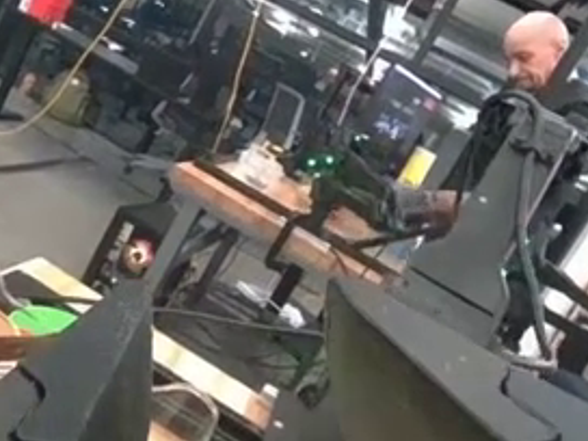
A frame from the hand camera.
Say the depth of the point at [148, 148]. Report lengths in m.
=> 4.57
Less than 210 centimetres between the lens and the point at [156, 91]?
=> Nope.
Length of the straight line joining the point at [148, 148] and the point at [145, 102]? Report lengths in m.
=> 0.30
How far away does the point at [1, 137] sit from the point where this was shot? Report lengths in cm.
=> 410
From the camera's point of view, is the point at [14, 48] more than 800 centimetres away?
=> Nope.
